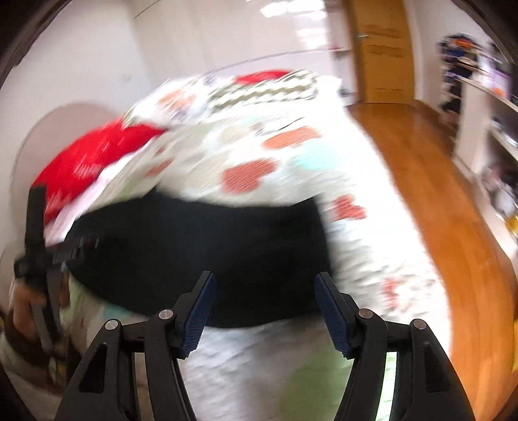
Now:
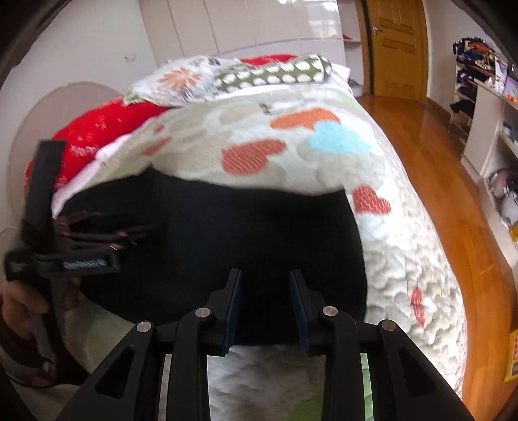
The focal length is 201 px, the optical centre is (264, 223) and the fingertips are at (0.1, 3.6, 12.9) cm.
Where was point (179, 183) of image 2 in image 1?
[184, 202]
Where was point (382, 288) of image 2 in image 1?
[358, 279]
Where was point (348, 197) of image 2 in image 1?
[328, 206]
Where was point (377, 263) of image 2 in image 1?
[353, 260]
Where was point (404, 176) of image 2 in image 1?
[391, 182]
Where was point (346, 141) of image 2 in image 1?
[330, 156]
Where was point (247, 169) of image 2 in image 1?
[242, 188]
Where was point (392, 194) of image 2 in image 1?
[369, 202]
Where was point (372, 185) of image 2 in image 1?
[350, 195]
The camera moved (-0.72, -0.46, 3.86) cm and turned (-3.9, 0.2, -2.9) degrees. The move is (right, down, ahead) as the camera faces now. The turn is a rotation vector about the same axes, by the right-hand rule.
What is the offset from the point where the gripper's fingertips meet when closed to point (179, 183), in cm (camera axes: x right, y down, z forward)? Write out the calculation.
Match in image 1: (184, 202)
Lens distortion: small
Without the rotation = (184, 202) rotated by (3.9, -0.2, 2.9) degrees = (184, 184)
Shift in x = 184 − 179 = 5 px, too small to triangulate
Depth by eye ≈ 22.7 cm
Right of the camera ≈ -10.4 cm
Down from the camera ≈ -4.9 cm
From the fingertips = (right, down, depth) − fingertips = (-10.4, -4.9, 22.7) − (0.1, 3.6, 12.9) = (-10.5, -8.5, 9.8) cm
Between the fingers? no
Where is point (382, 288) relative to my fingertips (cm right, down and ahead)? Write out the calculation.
Match in image 1: (358, 279)
Lens distortion: too large to triangulate
Depth by eye ≈ 12.3 cm
Right of the camera ≈ 8.7 cm
Down from the camera ≈ 4.8 cm
From the fingertips = (right, down, depth) − fingertips = (8.7, 4.8, 12.3) − (0.1, 3.6, 12.9) = (8.6, 1.2, -0.6) cm
Between the fingers? no
